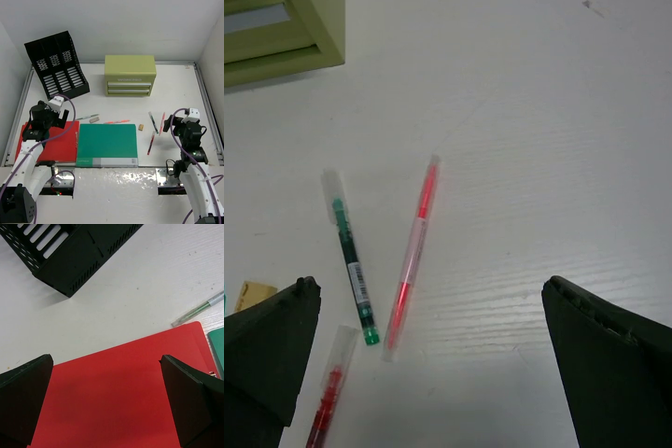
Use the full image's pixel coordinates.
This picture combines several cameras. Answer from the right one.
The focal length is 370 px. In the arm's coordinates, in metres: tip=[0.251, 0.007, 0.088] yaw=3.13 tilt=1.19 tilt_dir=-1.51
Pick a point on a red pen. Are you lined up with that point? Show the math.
Red pen: pixel (330, 396)
Spot straight below the gripper: (460, 312)
Error right in the image ~ -0.086 m
Error up in the image ~ -0.052 m
Image right, in the arm's axes = (cos(yaw), sin(yaw)) = (cos(3.13), sin(3.13)) = (-1.000, 0.012)
Image up, in the arm's axes = (-sin(yaw), cos(yaw)) = (-0.012, -1.000)
Move = error right * image right + error up * image up = -0.086 * (-1.000, 0.012) + (-0.052) * (-0.012, -1.000) = (0.087, 0.051) m
Target = tip + move = (0.251, 0.007) + (0.087, 0.051) = (0.338, 0.058) m
Length of the move = sqrt(0.087**2 + 0.051**2) = 0.101 m
Lined up (within 0.02 m)? 0.101 >= 0.02, so no
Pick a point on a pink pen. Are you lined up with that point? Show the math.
Pink pen: pixel (412, 258)
Spot straight below the gripper: (460, 312)
Error right in the image ~ -0.032 m
Error up in the image ~ 0.039 m
Image right, in the arm's axes = (cos(yaw), sin(yaw)) = (cos(3.13), sin(3.13)) = (-1.000, 0.012)
Image up, in the arm's axes = (-sin(yaw), cos(yaw)) = (-0.012, -1.000)
Move = error right * image right + error up * image up = -0.032 * (-1.000, 0.012) + 0.039 * (-0.012, -1.000) = (0.032, -0.039) m
Target = tip + move = (0.251, 0.007) + (0.032, -0.039) = (0.283, -0.032) m
Length of the move = sqrt(0.032**2 + (-0.039)**2) = 0.050 m
Lined up (within 0.02 m)? 0.050 >= 0.02, so no
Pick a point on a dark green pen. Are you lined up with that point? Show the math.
Dark green pen: pixel (352, 266)
Spot straight below the gripper: (460, 312)
Error right in the image ~ -0.074 m
Error up in the image ~ 0.034 m
Image right, in the arm's axes = (cos(yaw), sin(yaw)) = (cos(3.13), sin(3.13)) = (-1.000, 0.012)
Image up, in the arm's axes = (-sin(yaw), cos(yaw)) = (-0.012, -1.000)
Move = error right * image right + error up * image up = -0.074 * (-1.000, 0.012) + 0.034 * (-0.012, -1.000) = (0.074, -0.035) m
Target = tip + move = (0.251, 0.007) + (0.074, -0.035) = (0.325, -0.028) m
Length of the move = sqrt(0.074**2 + (-0.035)**2) = 0.082 m
Lined up (within 0.02 m)? 0.082 >= 0.02, so no
